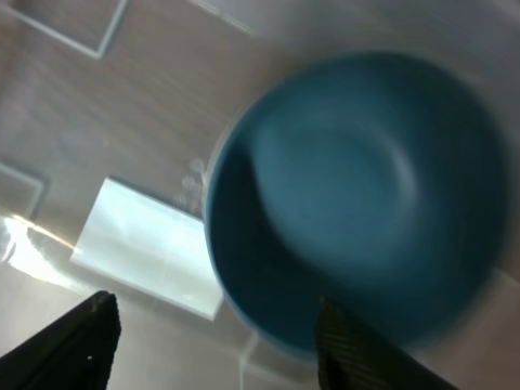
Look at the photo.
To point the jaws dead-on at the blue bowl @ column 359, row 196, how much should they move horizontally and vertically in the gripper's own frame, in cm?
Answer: 10.0 cm right / 3.1 cm down
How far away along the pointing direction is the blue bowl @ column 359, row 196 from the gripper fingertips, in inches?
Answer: 5.8 in
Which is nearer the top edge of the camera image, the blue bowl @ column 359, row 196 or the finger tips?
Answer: the blue bowl @ column 359, row 196
